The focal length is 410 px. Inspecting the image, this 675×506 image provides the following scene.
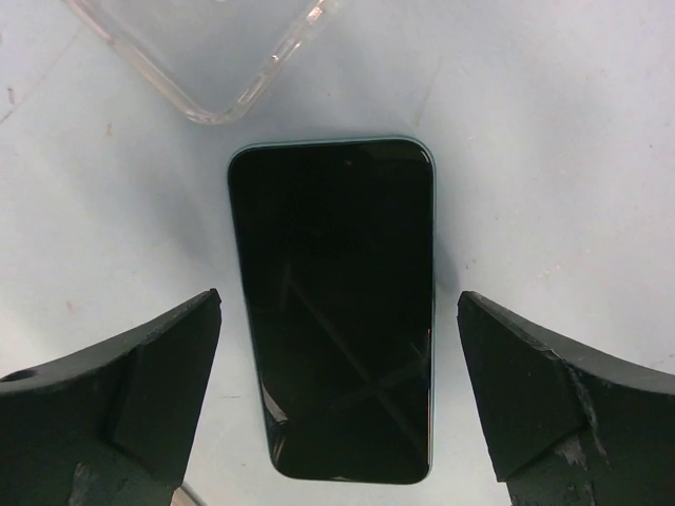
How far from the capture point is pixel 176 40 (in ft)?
0.453

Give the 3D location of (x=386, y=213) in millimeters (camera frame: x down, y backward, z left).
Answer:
(-15, -145, -15)

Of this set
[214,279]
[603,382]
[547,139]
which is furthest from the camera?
[214,279]

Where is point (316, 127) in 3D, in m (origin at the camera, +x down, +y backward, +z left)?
(-0.044, -0.142, 0.009)

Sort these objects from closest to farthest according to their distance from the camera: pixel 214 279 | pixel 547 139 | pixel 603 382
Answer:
pixel 603 382, pixel 547 139, pixel 214 279

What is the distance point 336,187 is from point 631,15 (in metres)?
0.103

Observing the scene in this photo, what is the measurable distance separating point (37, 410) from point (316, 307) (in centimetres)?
10.4

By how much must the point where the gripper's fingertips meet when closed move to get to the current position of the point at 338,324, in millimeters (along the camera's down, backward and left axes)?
(10, -11, 0)

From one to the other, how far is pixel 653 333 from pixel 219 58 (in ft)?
0.610

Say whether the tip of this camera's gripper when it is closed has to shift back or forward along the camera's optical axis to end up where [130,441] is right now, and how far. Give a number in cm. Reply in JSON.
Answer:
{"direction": "back", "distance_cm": 6.2}

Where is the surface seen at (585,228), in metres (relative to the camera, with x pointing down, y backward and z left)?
(-0.010, -0.144, -0.086)

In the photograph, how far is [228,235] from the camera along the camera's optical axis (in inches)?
6.22

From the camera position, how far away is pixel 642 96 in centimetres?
12.9

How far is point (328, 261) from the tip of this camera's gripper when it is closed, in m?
0.015

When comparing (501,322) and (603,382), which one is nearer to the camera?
(603,382)

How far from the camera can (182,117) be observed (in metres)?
0.146

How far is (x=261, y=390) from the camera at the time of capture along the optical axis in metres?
0.176

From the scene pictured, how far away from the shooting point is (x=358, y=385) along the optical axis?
0.550ft

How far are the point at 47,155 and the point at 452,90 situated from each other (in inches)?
5.94

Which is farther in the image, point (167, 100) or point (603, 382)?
point (167, 100)

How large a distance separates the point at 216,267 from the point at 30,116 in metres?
0.088

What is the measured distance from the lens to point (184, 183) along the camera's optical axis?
15.3 cm

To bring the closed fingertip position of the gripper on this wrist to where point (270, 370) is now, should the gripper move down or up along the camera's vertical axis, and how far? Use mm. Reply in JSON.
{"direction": "down", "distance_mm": 31}

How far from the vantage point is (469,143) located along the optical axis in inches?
5.46

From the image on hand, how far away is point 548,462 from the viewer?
0.085 metres

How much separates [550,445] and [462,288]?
7.6cm

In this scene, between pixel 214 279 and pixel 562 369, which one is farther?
pixel 214 279
